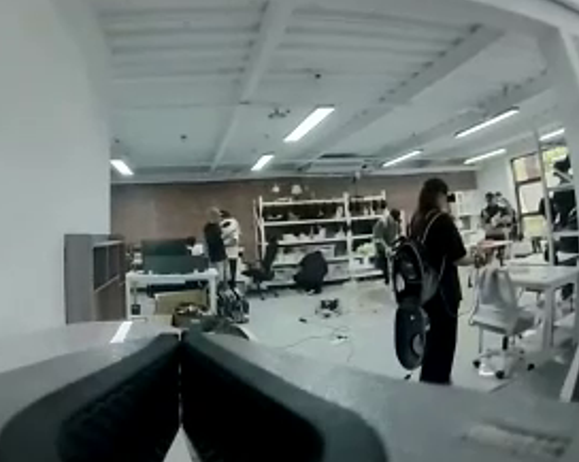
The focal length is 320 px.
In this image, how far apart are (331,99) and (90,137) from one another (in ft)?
10.248

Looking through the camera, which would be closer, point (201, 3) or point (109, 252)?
point (109, 252)

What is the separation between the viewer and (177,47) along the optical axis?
7.678ft

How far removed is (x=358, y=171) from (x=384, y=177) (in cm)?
53.7

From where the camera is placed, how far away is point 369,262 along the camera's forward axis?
563.3 cm

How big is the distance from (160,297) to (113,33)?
318.7 cm

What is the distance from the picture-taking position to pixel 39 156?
950 millimetres

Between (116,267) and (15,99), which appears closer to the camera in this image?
(15,99)

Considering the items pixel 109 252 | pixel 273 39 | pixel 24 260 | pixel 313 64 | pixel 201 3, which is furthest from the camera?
pixel 313 64

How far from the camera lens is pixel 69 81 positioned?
4.041 ft

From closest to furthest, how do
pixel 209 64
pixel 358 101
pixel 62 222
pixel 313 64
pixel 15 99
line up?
1. pixel 15 99
2. pixel 62 222
3. pixel 209 64
4. pixel 313 64
5. pixel 358 101

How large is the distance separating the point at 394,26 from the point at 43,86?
280.9 cm

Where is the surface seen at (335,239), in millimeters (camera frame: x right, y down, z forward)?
(731, 139, 5351)

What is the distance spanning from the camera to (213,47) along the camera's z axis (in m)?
2.466

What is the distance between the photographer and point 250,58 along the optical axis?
106.02 inches

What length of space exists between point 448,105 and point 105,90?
14.289 ft

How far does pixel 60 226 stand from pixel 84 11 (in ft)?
4.435

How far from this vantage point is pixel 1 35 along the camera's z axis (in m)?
0.588

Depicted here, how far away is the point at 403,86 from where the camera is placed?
12.561 feet

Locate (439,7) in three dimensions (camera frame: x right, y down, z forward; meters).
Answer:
(1.127, -1.442, 1.924)

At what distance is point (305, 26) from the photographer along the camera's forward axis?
7.878 feet

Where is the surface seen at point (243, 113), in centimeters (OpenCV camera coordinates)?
(-50.7, -141.4, 371.4)
